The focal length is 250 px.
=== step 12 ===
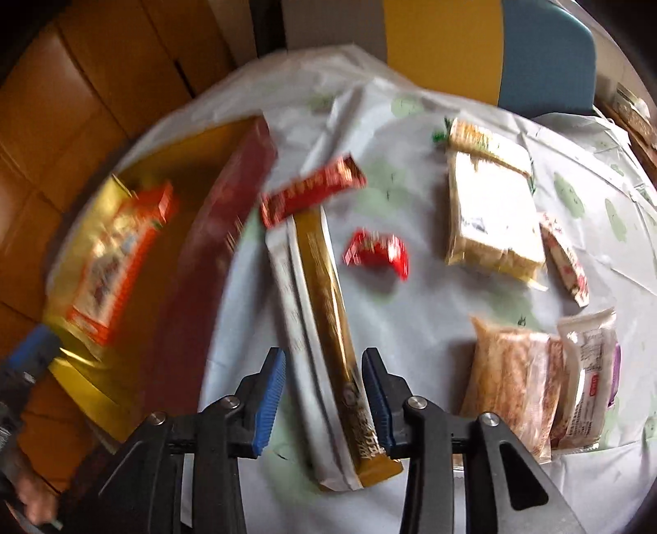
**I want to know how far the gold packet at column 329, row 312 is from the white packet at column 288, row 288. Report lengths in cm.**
3.2cm

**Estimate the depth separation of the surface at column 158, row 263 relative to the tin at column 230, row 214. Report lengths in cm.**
4.2cm

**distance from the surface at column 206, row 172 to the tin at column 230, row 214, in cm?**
13.7cm

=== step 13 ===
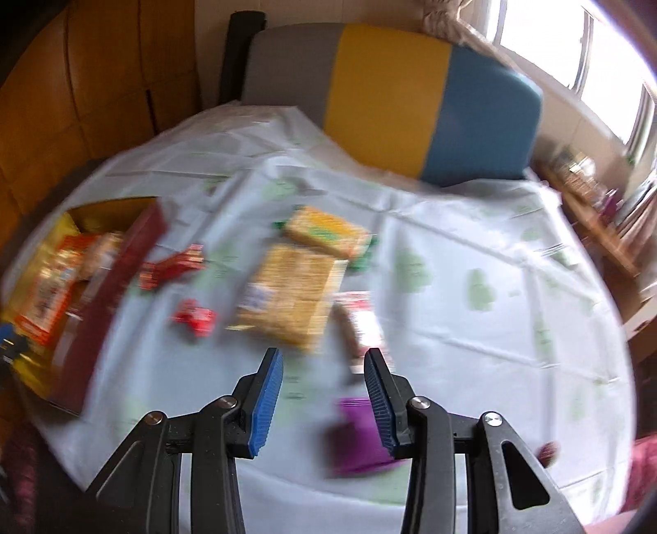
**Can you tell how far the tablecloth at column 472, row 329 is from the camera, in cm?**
24.1cm

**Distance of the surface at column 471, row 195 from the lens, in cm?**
67.0cm

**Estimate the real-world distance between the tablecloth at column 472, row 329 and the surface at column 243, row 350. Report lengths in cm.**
23.8cm

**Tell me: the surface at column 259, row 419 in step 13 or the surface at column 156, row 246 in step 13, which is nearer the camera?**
the surface at column 259, row 419 in step 13

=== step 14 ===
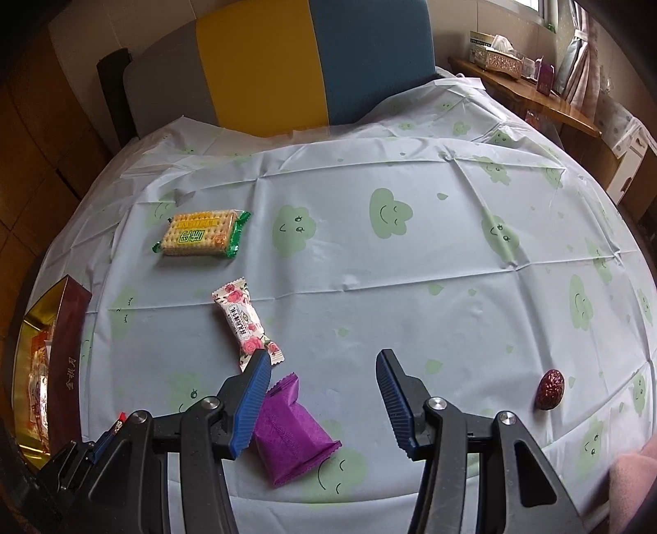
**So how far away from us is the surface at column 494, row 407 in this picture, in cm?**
13.8cm

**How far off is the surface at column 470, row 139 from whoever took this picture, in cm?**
39.2cm

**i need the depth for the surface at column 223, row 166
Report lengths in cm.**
32.1cm

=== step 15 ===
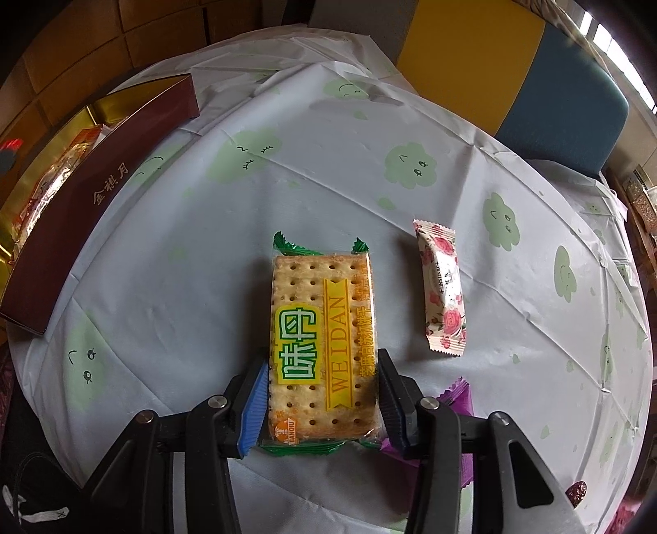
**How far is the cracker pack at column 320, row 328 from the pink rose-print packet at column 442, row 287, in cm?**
7.1cm

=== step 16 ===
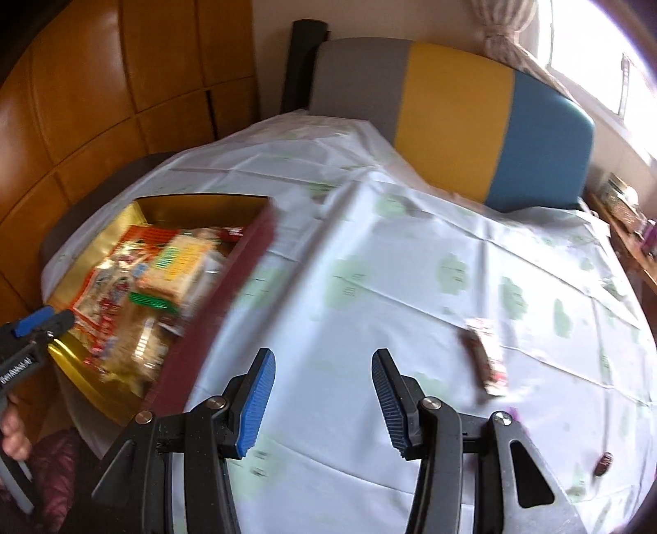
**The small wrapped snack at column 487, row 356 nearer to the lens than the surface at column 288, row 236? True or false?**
true

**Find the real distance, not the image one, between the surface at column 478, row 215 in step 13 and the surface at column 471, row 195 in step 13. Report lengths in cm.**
15.7cm

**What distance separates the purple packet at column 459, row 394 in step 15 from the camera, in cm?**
10.3cm

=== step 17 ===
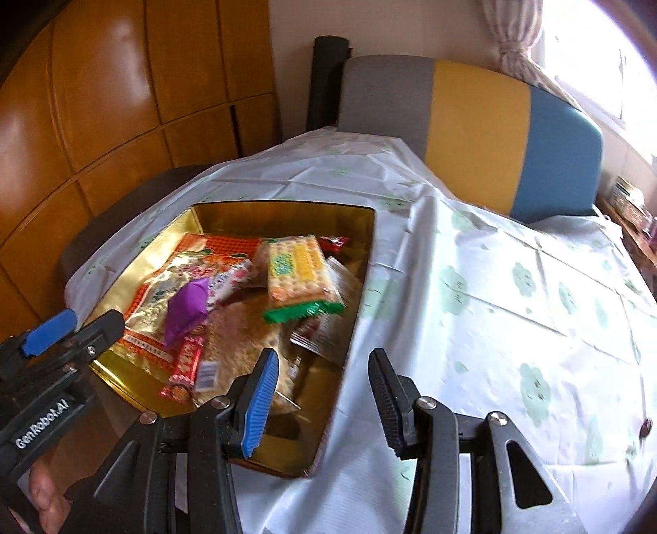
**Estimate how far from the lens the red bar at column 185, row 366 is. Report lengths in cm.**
17.6cm

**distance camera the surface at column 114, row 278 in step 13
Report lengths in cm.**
19.3cm

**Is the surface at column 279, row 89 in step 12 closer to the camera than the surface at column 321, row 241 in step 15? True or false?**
false

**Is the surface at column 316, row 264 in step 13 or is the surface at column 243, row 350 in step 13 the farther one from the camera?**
the surface at column 316, row 264 in step 13

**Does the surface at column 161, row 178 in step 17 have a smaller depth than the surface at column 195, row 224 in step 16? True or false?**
false

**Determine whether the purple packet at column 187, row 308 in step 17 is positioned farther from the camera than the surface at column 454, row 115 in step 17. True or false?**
false

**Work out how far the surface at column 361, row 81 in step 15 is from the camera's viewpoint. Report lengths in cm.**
23.3cm

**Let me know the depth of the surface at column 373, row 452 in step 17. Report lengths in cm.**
14.7cm

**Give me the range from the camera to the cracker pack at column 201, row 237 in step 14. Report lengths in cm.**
23.3cm

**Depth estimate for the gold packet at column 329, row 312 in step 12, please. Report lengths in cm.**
12.7cm

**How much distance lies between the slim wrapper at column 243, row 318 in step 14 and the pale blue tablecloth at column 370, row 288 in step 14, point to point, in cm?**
10.4cm

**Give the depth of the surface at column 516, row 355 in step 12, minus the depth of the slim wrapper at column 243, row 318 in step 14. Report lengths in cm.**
-9.2cm

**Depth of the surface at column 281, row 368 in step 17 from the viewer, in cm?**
16.3cm

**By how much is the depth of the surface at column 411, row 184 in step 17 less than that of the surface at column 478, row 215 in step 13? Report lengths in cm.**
11.3cm

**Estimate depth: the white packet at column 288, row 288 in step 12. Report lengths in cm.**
14.5cm

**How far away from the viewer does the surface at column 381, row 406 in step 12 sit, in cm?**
7.8cm

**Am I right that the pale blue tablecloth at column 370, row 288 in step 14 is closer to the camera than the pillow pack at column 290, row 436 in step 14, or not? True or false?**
false

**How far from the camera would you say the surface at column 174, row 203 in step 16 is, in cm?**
31.1cm

